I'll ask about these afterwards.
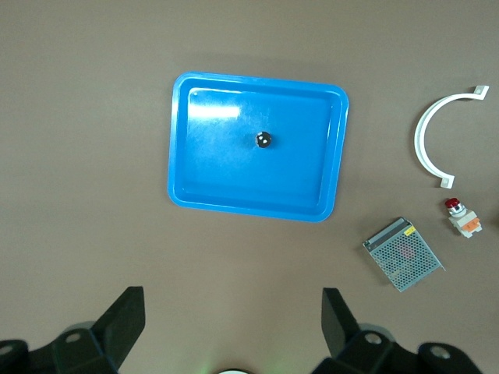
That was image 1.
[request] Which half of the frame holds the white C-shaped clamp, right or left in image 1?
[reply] Right
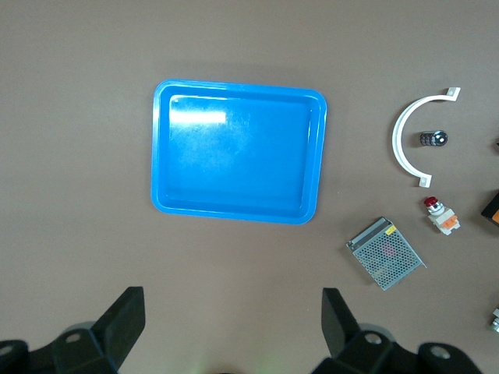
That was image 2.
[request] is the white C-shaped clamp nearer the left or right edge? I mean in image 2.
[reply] Right
